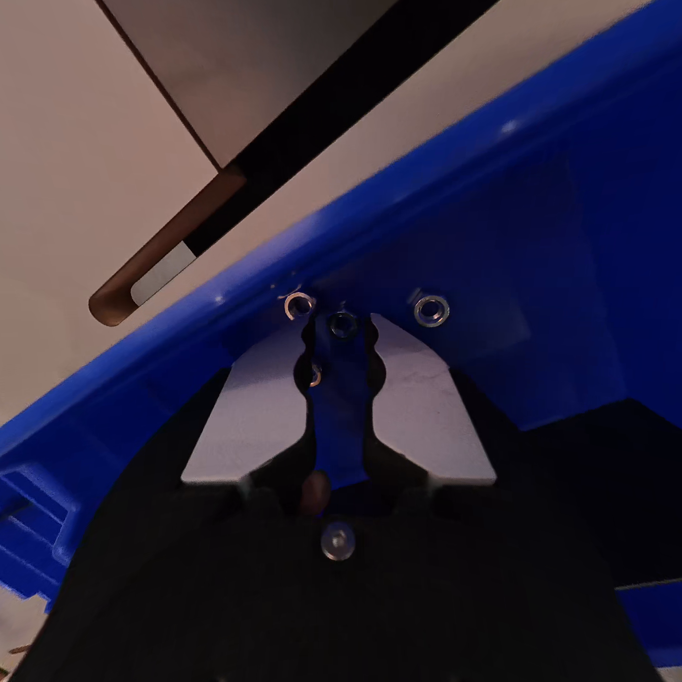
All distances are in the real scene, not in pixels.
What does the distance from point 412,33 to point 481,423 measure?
0.14m

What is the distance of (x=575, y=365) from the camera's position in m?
0.14

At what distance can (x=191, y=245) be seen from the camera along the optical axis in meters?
0.15

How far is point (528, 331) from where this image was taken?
14.1 cm

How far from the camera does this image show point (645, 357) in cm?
12.4

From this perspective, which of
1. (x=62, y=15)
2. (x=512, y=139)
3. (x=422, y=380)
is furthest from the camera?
(x=62, y=15)

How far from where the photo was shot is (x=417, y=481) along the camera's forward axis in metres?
0.06

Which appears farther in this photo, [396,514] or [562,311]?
[562,311]

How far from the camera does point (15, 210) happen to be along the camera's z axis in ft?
0.49

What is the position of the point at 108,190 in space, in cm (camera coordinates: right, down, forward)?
(-11.4, -7.4, 14.1)

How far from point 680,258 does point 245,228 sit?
0.540ft

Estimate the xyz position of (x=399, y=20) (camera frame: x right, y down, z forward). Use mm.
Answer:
(21, -118, 105)

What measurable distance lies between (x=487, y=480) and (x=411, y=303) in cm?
9.5

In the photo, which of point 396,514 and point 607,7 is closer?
point 396,514

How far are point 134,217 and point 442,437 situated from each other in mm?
172

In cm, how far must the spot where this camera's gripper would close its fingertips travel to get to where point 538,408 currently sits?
12.0

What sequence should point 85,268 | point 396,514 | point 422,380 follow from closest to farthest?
point 396,514 < point 422,380 < point 85,268

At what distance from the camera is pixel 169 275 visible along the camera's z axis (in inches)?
6.24

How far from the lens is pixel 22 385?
0.20 m

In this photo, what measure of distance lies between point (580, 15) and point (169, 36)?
0.496 ft

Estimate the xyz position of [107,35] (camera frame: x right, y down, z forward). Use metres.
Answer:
(-0.095, -0.124, 0.116)

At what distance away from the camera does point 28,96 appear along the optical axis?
0.420 feet

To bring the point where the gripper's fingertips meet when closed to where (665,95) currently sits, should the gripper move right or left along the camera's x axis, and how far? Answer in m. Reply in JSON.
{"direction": "right", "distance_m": 0.079}

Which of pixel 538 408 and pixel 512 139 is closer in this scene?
pixel 512 139

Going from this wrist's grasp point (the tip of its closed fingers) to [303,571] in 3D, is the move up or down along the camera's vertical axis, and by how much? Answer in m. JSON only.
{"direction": "down", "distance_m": 0.047}

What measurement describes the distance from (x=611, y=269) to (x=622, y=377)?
0.204 ft

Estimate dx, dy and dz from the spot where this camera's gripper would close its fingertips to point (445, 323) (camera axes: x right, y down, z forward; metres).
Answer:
(0.053, 0.001, 0.003)
